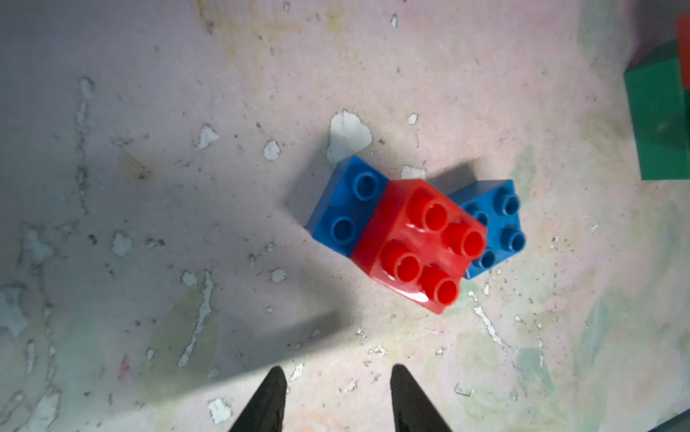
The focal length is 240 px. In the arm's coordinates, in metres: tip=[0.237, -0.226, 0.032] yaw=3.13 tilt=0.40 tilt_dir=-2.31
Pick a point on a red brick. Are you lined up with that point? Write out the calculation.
Red brick: pixel (418, 243)
Going straight down, the gripper lands at: (326, 340)
Gap right in the picture ≈ 0.021 m
Gap up in the picture ≈ 0.050 m
Picture right, in the arm's axes = (cos(yaw), sin(yaw)) = (cos(3.13), sin(3.13)) = (-1.000, 0.012)
Picture up, in the arm's axes = (-sin(yaw), cos(yaw)) = (-0.012, -1.000)
Move = gap right × picture right + gap up × picture up = 0.021 × (-1.000, 0.012) + 0.050 × (-0.012, -1.000) = (-0.022, -0.050) m
Target = tip + move = (0.237, -0.226) + (-0.022, -0.050) = (0.215, -0.276) m
Length of the move = √((-0.022)² + (-0.050)²) = 0.055 m
Lined up (within 0.02 m)? 0.055 ≥ 0.02, so no
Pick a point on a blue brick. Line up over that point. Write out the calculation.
Blue brick: pixel (347, 209)
Going straight down, the gripper lands at: (326, 340)
Gap right in the picture ≈ 0.003 m
Gap up in the picture ≈ 0.059 m
Picture right, in the arm's axes = (cos(yaw), sin(yaw)) = (cos(3.13), sin(3.13)) = (-1.000, 0.012)
Picture up, in the arm's axes = (-sin(yaw), cos(yaw)) = (-0.012, -1.000)
Move = gap right × picture right + gap up × picture up = 0.003 × (-1.000, 0.012) + 0.059 × (-0.012, -1.000) = (-0.004, -0.059) m
Target = tip + move = (0.237, -0.226) + (-0.004, -0.059) = (0.233, -0.285) m
Length of the move = √((-0.004)² + (-0.059)²) = 0.059 m
Lined up already (within 0.02 m)? 0.059 ≥ 0.02, so no
